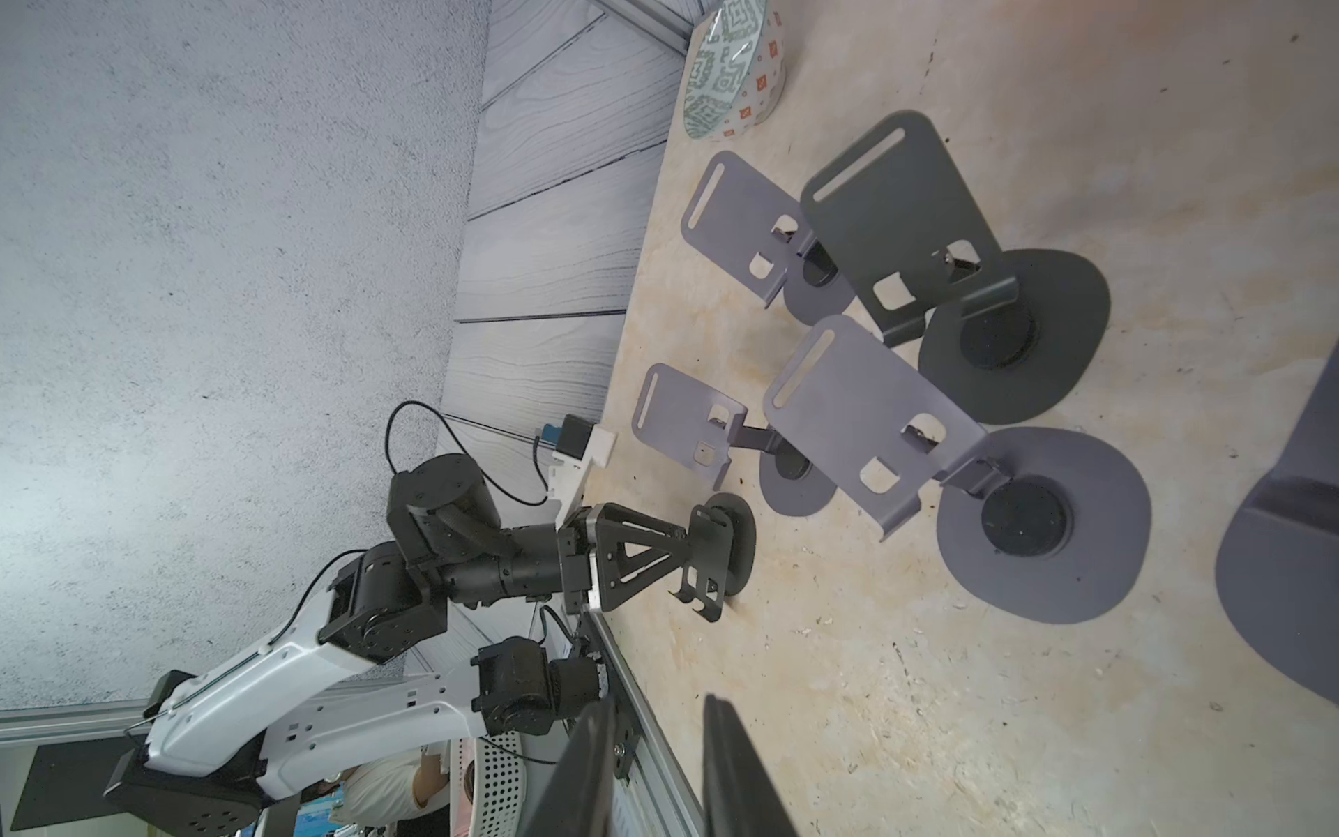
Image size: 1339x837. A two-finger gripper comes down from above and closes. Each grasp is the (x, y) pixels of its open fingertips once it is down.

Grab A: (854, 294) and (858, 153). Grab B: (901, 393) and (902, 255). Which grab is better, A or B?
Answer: A

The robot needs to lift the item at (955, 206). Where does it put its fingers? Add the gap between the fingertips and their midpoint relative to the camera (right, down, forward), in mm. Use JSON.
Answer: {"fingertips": [[818, 263], [980, 121]], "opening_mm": 76, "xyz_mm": [96, -96, 199]}

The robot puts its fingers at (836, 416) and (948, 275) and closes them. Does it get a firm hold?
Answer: No

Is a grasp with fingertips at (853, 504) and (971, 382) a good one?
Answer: Yes

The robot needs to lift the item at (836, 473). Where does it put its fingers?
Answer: [[822, 481], [953, 350]]

